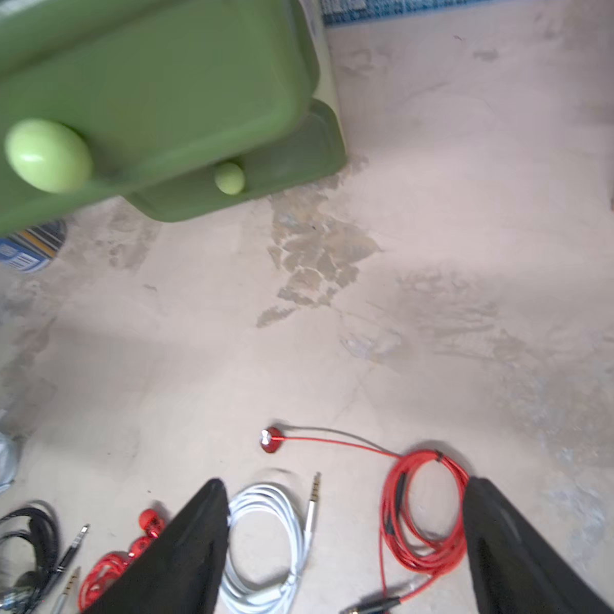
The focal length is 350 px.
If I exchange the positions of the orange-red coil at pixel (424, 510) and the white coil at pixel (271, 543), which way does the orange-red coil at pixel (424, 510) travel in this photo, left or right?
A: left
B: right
A
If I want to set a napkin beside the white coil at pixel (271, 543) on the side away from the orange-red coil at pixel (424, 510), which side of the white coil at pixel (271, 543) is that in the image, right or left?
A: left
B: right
A
